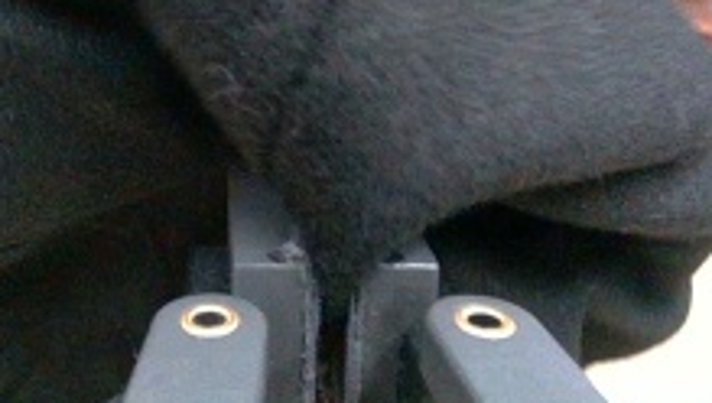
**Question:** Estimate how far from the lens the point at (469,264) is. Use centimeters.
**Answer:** ~10.4 cm

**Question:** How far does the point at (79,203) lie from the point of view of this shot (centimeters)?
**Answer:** ~8.7 cm

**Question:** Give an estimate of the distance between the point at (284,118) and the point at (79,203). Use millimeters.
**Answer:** ~31 mm

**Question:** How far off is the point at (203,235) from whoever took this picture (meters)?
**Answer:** ~0.119 m

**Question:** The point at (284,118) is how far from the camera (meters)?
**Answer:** ~0.078 m

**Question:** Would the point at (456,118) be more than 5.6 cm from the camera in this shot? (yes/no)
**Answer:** Yes

